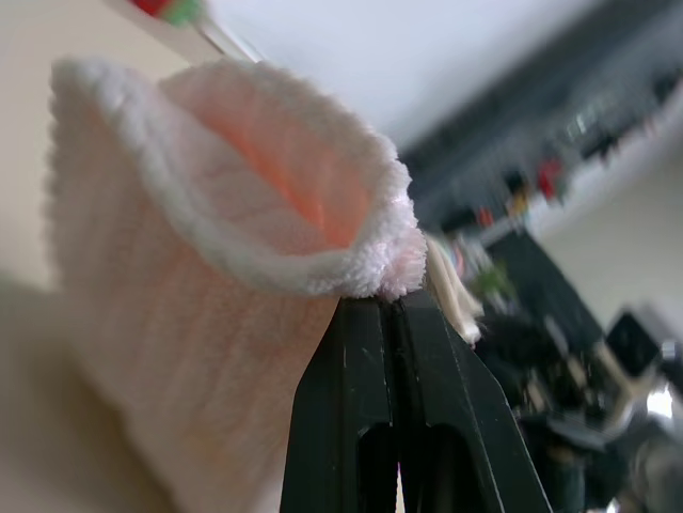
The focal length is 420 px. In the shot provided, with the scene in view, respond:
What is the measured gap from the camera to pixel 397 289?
7.9 cm

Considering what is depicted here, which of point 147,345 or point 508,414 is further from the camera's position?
point 147,345

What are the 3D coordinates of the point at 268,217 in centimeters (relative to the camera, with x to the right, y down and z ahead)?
(-1.9, -1.1, 10.9)

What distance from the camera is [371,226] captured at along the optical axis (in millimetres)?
78

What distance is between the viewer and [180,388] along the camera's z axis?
0.12 m

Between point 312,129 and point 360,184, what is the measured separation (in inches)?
0.96

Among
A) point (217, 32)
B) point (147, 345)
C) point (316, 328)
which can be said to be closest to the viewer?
point (316, 328)

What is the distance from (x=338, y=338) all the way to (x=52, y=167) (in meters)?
0.12

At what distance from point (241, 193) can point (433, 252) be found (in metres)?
0.42

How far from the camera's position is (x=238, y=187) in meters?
0.12

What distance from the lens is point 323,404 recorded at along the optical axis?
0.06 meters

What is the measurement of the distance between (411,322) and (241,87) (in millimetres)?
92

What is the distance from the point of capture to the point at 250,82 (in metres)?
0.12

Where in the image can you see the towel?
(215, 266)

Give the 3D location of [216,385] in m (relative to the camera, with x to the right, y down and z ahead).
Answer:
(-0.032, 0.032, 0.106)

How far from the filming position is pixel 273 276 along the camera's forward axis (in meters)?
0.08

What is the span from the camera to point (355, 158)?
96mm

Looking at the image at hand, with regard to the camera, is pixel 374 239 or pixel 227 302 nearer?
pixel 374 239
